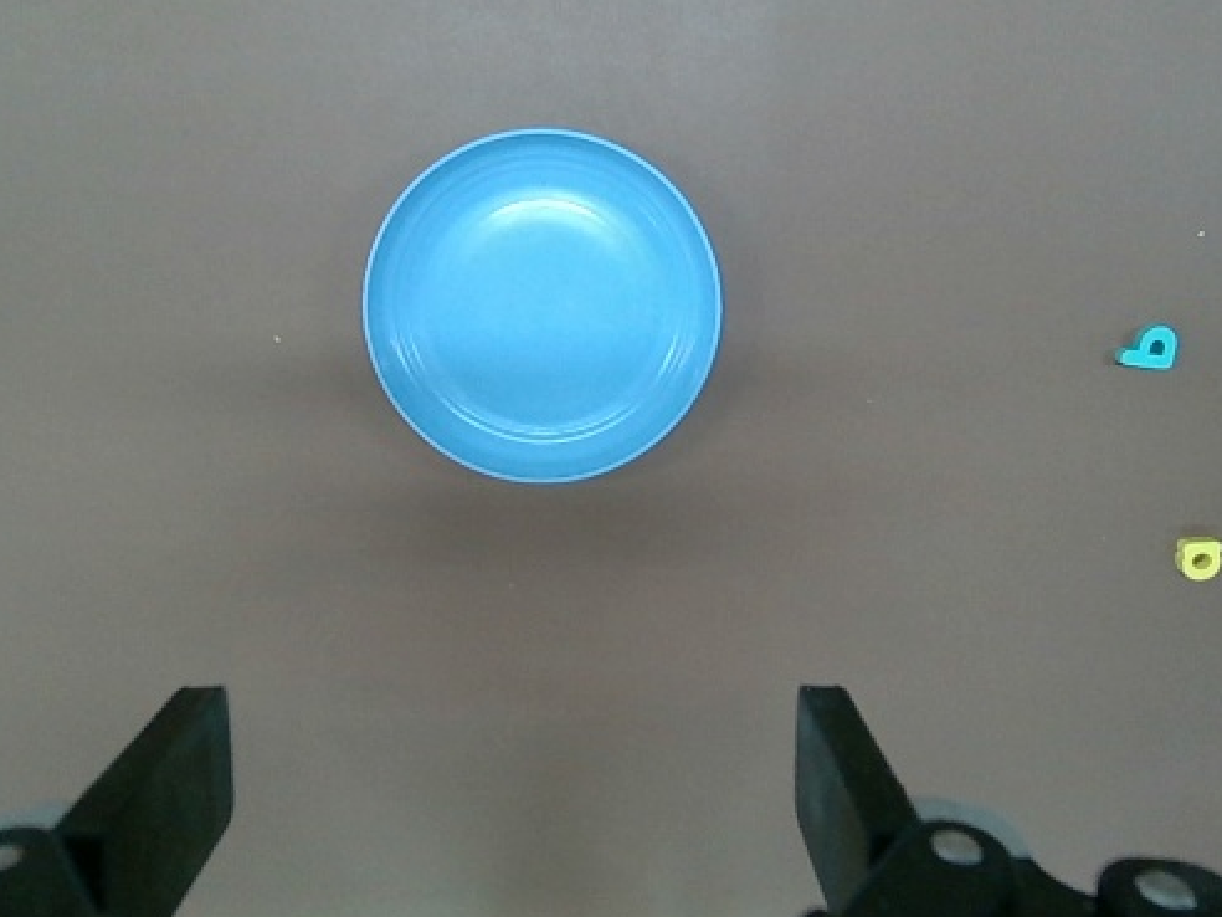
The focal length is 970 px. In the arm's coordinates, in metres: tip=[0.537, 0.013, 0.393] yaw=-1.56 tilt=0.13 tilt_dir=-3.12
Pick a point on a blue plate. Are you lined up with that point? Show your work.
Blue plate: pixel (545, 294)
Spot straight below the gripper: (556, 303)
Offset right in the picture: about -0.006 m
Offset up in the picture: about 0.006 m
Picture right, in the arm's axes = (cos(yaw), sin(yaw)) = (cos(-1.56), sin(-1.56)) = (0.011, -1.000)
Picture up, in the arm's axes = (-sin(yaw), cos(yaw)) = (1.000, 0.011)
Move = offset right * picture right + offset up * picture up = -0.006 * (0.011, -1.000) + 0.006 * (1.000, 0.011) = (0.006, 0.006) m
Target = tip + move = (0.537, 0.013) + (0.006, 0.006) = (0.543, 0.019) m
Distance to move = sqrt(0.006^2 + 0.006^2) = 0.008 m
Lined up (within 0.02 m)? 0.008 < 0.02, so yes
